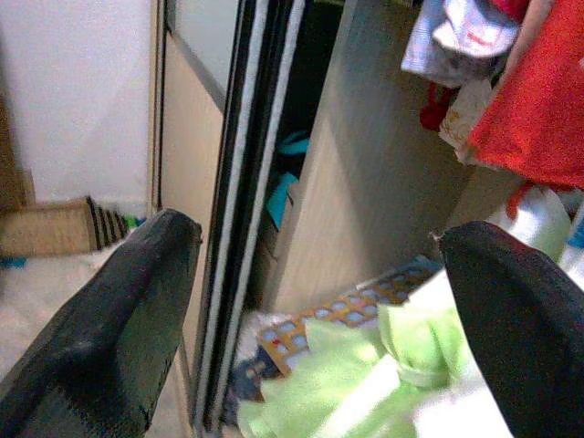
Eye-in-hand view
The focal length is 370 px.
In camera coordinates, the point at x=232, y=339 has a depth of 62.3 centimetres.
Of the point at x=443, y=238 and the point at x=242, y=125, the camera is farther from the point at x=242, y=125.
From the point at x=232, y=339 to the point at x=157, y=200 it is 80.9 centimetres.
